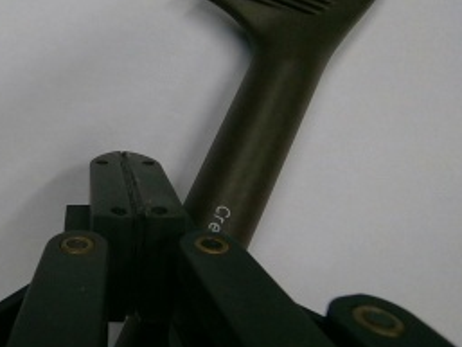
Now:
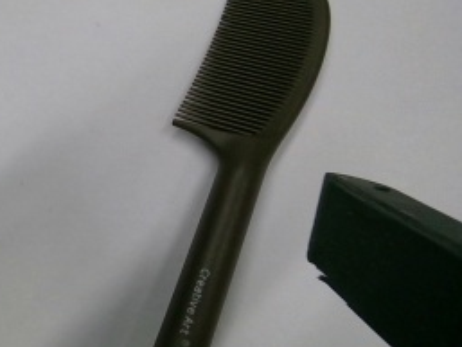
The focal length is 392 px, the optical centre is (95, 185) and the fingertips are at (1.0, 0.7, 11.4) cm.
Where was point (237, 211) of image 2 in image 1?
[277, 123]
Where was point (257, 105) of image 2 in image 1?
out of view
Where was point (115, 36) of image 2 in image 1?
out of view
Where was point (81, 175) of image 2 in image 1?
[47, 56]
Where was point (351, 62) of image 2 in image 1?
out of view
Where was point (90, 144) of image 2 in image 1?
[65, 11]
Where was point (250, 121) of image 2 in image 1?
out of view
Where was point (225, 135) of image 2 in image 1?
[268, 12]
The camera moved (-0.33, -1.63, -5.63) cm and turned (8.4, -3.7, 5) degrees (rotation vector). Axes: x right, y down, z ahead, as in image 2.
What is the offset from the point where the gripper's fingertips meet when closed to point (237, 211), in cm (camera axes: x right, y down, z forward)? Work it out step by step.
In image 1: (277, 123)
Lens distortion: small
Corrected for the turn = (277, 123) rotated by (-8.4, 3.7, -5) degrees = (302, 163)
Disparity in x = 302 − 237 = 65 px
Pixels from centre = 302 − 95 = 207 px
Depth = (focal length × move right − pixels from centre × move ahead) / disparity = (392 × (-0.33) − 207 × (-5.63)) / 65 = (-129.36 − (-1165.41)) / 65 = 1036.05 / 65 = 15.9 cm
Right of the camera = (x − centre x) × depth / focal length = (237 − 95) × 15.9 / 392 = 5.8 cm
Down from the camera = (y − centre y) × depth / focal length = (211 − 185) × 15.9 / 392 = 1.1 cm
From the fingertips = (right, down, depth) − fingertips = (5.8, 1.1, 15.9) − (1.0, 0.7, 11.4) = (4.8, 0.4, 4.5) cm
Between the fingers? no
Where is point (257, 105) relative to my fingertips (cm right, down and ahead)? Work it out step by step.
In image 1: out of view, so can't triangulate
Estimated depth ≈ 17.6 cm
Right of the camera = (x − centre x) × depth / focal length = (257 − 95) × 17.6 / 392 = 7.3 cm
Down from the camera = (y − centre y) × depth / focal length = (105 − 185) × 17.6 / 392 = -3.6 cm
From the fingertips = (right, down, depth) − fingertips = (7.3, -3.6, 17.6) − (1.0, 0.7, 11.4) = (6.3, -4.3, 6.2) cm
Between the fingers? no
